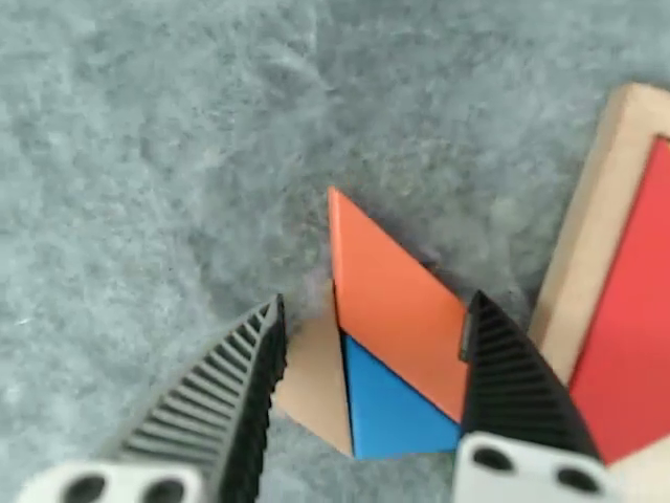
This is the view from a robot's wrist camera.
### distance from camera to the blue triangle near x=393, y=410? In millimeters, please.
126 millimeters

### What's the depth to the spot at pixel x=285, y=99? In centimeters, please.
12.1 centimeters

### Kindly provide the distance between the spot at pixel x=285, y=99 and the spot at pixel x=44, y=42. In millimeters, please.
62 millimeters

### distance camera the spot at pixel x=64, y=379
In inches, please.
5.2 inches

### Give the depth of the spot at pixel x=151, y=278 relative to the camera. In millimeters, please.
128 millimeters

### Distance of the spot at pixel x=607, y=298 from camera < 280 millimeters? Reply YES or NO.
YES

